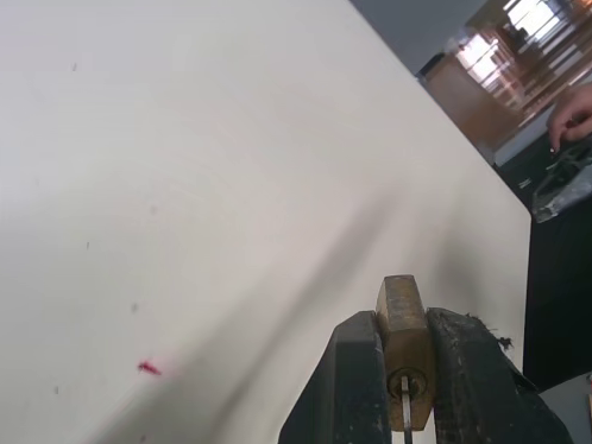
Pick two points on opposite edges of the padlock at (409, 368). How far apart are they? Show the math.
True span ≈ 3.4 cm
Endpoints: (397, 276), (418, 430)
Span in pixels = √((418 − 397)² + (430 − 276)²) = 155 px
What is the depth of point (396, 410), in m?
0.091
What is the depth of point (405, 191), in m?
0.364
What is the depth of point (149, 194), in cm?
18.0
